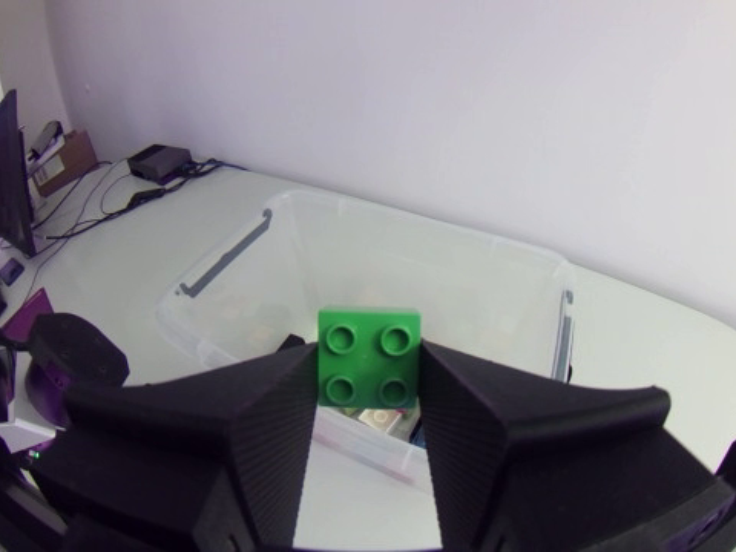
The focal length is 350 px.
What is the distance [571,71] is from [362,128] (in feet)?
1.172

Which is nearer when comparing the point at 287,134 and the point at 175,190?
the point at 287,134

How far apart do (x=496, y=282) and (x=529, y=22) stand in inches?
13.41

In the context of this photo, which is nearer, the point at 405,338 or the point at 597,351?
the point at 405,338

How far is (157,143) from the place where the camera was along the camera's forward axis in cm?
99.4

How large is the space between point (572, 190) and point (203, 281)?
48.6 cm

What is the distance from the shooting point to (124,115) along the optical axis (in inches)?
40.34

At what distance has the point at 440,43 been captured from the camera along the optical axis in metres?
0.403

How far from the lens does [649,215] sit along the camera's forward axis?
0.382m

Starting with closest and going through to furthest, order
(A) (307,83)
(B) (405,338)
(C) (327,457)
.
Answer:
(B) (405,338)
(C) (327,457)
(A) (307,83)

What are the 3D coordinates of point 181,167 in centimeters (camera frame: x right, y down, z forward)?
(-50.3, -28.5, 81.2)

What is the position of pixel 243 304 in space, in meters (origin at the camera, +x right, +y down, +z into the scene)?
(-0.120, 0.028, 0.320)

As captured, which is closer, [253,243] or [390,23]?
[253,243]

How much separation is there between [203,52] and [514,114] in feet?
2.294

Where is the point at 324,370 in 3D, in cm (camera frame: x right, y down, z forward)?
(-1.3, 2.9, 10.3)

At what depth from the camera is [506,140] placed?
0.449m

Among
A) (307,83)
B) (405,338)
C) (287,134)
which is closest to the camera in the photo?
(405,338)

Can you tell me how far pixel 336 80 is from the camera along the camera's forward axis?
1.730 ft

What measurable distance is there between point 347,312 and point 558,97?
0.442m

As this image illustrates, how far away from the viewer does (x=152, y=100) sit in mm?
855

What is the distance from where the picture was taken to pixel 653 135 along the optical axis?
0.314 m

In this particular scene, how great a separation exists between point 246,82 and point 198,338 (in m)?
0.636

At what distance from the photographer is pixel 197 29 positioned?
23.28 inches
